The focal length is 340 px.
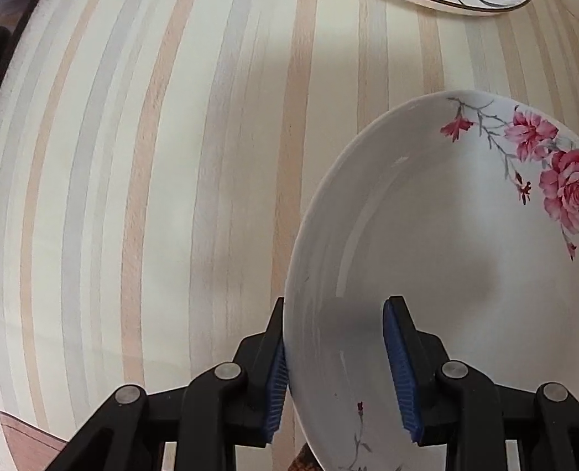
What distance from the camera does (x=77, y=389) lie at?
17.2cm

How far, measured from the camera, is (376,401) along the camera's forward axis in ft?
0.40

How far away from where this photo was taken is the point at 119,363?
17.3 centimetres

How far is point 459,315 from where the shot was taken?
5.82 inches

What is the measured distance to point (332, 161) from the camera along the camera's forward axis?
177 mm

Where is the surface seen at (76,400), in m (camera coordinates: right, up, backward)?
(-0.144, -0.108, -0.172)

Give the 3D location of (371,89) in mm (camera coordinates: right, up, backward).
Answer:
(46, 85, -180)

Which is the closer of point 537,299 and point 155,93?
point 537,299

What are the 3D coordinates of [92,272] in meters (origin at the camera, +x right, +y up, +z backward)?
(-0.118, -0.023, -0.176)

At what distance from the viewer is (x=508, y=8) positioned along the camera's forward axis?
163 millimetres

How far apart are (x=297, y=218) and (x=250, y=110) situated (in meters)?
0.07

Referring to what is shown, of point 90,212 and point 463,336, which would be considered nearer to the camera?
point 463,336

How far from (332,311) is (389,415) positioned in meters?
0.05

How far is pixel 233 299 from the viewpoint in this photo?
0.570 ft

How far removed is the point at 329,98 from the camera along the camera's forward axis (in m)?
0.18

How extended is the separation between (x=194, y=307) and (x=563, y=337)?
20.1 centimetres

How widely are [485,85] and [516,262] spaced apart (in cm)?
12.0

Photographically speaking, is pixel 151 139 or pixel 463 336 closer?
pixel 463 336

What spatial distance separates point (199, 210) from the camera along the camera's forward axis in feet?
0.58

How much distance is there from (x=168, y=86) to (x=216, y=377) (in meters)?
0.17

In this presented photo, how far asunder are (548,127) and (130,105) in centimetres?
23.1
